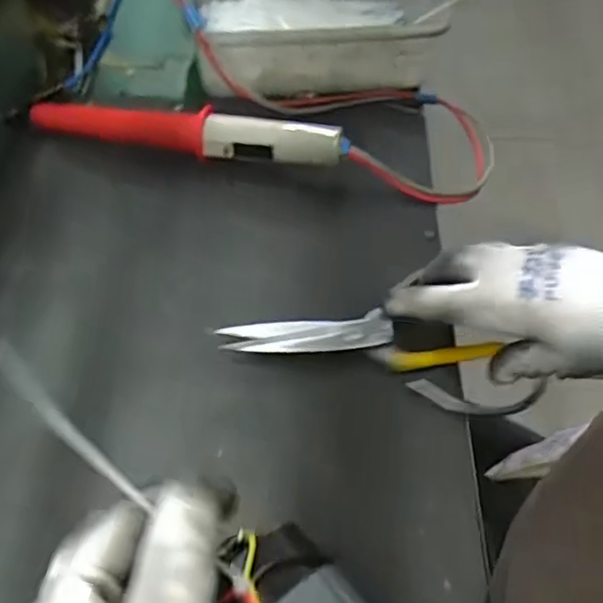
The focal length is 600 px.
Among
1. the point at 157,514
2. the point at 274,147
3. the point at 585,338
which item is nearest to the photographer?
the point at 157,514

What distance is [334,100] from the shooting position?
52.8cm

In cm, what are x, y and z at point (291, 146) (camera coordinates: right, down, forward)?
(-0.8, -11.7, 45.5)

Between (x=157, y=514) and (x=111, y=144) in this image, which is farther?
(x=111, y=144)

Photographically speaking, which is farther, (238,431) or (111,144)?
(111,144)

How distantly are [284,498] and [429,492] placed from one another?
83 millimetres

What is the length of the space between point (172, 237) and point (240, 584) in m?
0.271

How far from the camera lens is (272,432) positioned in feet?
1.190

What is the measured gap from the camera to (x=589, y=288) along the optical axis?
326mm

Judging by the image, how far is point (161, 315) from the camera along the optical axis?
0.397 meters

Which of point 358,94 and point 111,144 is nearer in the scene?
point 111,144

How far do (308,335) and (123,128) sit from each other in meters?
0.231

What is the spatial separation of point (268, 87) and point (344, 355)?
0.844 feet

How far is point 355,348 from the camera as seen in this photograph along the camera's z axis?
1.274 ft

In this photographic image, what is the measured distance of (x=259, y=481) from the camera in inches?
13.76

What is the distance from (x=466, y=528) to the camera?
13.11 inches

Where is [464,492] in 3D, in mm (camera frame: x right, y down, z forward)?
(93, 109, 344)

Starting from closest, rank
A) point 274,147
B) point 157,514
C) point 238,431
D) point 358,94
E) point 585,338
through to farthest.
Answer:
point 157,514
point 585,338
point 238,431
point 274,147
point 358,94

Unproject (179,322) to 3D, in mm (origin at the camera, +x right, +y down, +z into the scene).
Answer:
(-80, 14, 395)

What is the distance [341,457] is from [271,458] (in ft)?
0.135

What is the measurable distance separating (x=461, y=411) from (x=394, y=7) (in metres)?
0.423

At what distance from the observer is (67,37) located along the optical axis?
52.2 cm

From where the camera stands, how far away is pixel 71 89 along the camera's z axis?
20.95 inches
